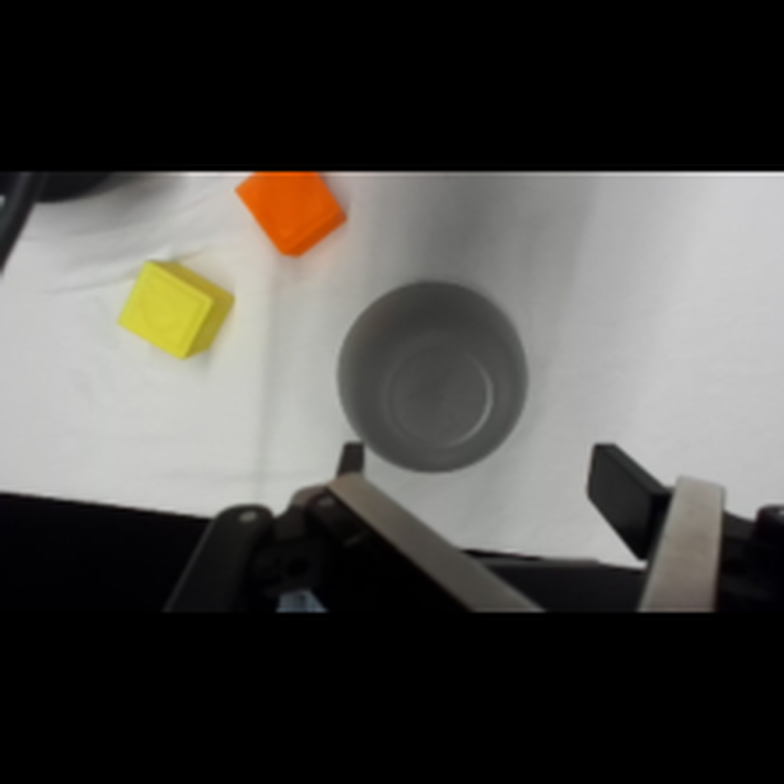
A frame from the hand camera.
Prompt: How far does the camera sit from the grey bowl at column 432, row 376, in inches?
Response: about 13 in

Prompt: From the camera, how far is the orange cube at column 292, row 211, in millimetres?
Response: about 304 mm

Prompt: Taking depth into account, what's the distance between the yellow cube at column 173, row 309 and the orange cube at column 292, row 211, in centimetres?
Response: about 12 cm

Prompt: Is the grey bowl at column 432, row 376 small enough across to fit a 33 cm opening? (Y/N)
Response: Y

